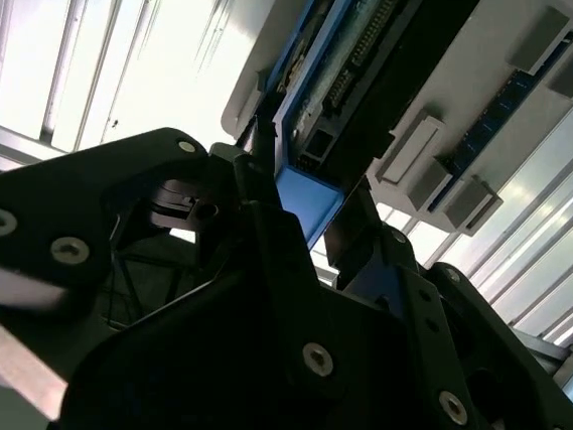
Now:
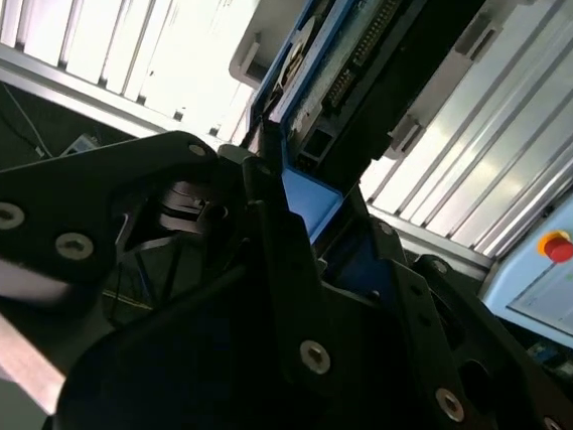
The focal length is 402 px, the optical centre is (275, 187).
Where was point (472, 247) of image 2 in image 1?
[541, 336]
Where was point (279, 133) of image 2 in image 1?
moved
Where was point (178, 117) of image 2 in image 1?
hidden
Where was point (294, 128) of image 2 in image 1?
moved
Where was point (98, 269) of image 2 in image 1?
on the gripper
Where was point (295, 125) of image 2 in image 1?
moved
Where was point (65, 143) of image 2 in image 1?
hidden
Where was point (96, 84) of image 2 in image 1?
[38, 137]
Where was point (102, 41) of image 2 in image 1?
[42, 81]
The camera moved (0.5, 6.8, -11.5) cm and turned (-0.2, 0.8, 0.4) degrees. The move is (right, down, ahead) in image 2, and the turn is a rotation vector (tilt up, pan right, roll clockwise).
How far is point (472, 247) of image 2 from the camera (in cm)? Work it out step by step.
Match in image 1: (541, 336)
Lens distortion: small
With the camera's turn undone = (541, 336) rotated by (0.2, -0.8, -0.4) degrees = (534, 331)
Disparity in y = 331 - 247 = 84 px
Pixels from centre = 331 - 187 = 144 px
Depth = (focal length × move down - pixels from centre × move ahead) / disparity = (402 × 6.8 - 144 × (-11.5)) / 84 = (2733.6 - (-1656)) / 84 = 4389.6 / 84 = 52.3 cm
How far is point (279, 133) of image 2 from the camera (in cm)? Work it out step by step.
Match in image 1: it moved, so can't triangulate
Depth ≈ 14.3 cm
